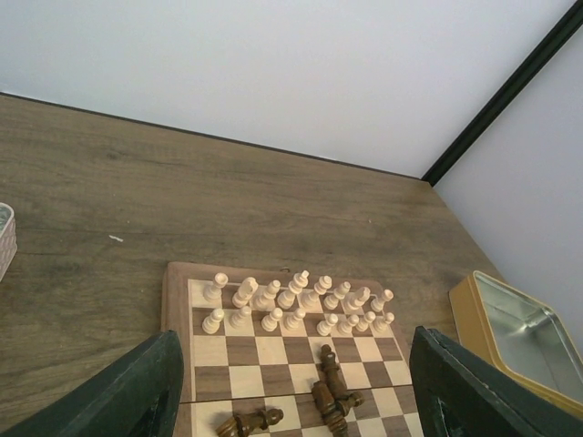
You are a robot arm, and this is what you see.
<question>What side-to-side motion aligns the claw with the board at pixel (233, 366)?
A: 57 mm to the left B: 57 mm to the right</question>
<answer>A: 57 mm to the left</answer>
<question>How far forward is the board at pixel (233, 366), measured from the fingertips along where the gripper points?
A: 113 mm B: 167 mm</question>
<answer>B: 167 mm</answer>
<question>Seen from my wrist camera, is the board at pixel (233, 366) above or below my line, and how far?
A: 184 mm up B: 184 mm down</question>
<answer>B: 184 mm down</answer>
